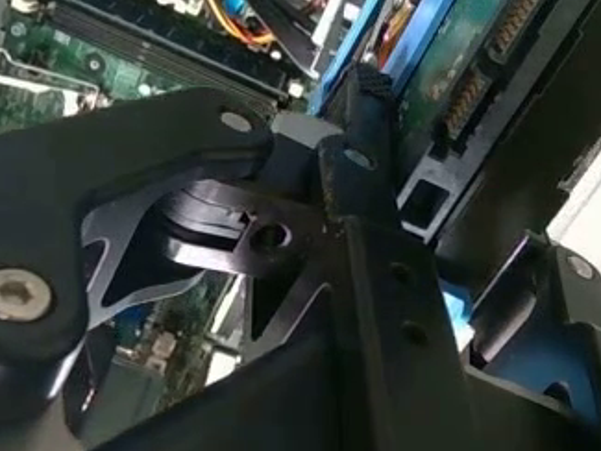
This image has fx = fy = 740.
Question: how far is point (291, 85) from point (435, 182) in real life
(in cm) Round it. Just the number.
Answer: 27

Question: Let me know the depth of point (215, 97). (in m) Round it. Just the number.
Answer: 0.11

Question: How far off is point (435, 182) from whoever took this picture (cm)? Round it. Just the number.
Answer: 13

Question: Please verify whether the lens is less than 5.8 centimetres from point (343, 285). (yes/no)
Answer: no

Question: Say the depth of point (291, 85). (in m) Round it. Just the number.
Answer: 0.39

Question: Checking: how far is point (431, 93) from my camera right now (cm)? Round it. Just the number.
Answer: 13

